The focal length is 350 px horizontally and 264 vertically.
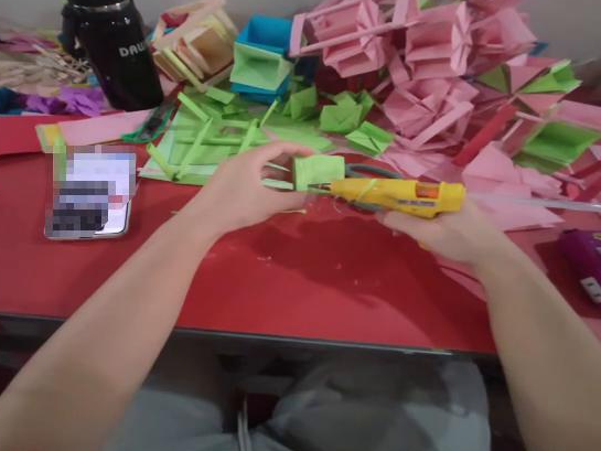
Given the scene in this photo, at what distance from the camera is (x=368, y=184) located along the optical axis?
1.002ft

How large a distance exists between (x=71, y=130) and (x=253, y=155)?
0.309 m

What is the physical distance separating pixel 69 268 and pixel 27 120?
0.298m

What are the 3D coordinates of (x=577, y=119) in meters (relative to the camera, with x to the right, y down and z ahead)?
(0.306, -0.161, 0.424)

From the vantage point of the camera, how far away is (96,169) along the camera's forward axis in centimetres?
38.7

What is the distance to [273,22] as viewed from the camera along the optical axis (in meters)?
0.437

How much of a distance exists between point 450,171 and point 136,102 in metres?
0.464

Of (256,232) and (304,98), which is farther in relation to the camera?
(304,98)

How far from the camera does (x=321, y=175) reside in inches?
13.55

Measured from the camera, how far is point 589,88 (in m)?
0.685

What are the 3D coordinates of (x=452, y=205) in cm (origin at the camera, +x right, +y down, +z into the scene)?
(11.6, -2.3, 29.2)

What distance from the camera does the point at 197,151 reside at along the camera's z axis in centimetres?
42.3

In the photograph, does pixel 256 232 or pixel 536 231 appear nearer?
pixel 256 232

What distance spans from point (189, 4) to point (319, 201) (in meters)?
0.441

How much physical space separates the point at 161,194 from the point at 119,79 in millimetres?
232

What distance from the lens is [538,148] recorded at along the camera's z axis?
45.0 cm

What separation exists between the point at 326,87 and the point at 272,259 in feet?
1.372

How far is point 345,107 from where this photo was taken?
0.476 meters

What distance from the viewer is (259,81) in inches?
18.13

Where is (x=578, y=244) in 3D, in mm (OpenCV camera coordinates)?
(278, 20, 410)
